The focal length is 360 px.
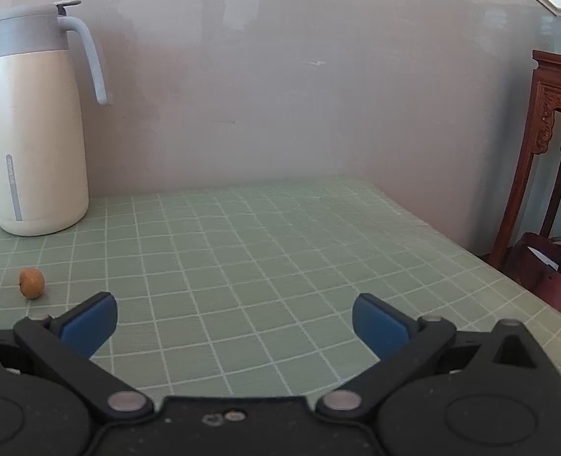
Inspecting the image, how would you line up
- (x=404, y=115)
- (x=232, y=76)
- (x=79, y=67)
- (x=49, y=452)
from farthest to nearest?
(x=404, y=115)
(x=232, y=76)
(x=79, y=67)
(x=49, y=452)

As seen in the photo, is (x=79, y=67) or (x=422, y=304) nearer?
(x=422, y=304)

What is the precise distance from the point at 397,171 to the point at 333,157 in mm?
159

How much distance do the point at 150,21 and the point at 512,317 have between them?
1.789ft

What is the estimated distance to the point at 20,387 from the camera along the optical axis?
4.9 cm

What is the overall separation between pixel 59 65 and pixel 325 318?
1.181 feet

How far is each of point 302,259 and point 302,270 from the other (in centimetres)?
2.0

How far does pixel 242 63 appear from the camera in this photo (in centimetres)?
48.0

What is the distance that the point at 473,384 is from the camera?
0.196 ft

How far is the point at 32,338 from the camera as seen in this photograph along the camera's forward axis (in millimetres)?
67

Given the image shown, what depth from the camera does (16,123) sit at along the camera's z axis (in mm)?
289

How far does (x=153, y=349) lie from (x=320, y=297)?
5.90 inches

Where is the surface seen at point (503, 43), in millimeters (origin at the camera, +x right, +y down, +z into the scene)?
(561, -429, 681)

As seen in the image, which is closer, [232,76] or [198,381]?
[198,381]

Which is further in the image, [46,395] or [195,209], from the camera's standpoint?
[195,209]

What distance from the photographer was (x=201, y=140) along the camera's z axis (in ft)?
1.646

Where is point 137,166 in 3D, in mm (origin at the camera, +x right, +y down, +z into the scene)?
(-200, -86, 478)

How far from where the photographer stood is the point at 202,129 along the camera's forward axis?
49.6 centimetres

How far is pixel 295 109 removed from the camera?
0.542 metres

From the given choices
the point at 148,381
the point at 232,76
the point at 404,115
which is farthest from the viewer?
the point at 404,115

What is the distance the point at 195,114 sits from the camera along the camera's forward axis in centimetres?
48.3

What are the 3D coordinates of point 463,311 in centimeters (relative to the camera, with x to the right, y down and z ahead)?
(17.4, 7.9, 30.7)

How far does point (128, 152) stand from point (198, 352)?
331 mm
